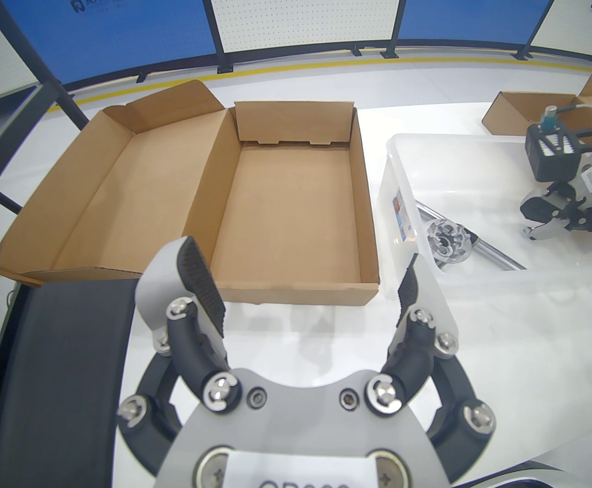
Checking: how far is the toothed metal disc at [444, 240] from my camera right now (cm)? Round it. Leave out the unit.
25
Less than 20 cm from the camera: is that where the spot at [198, 375] is?
yes
Give the depth of the spot at [77, 31] relative to the camera. Report lengths in cm. Round it. Leave out the unit.
106
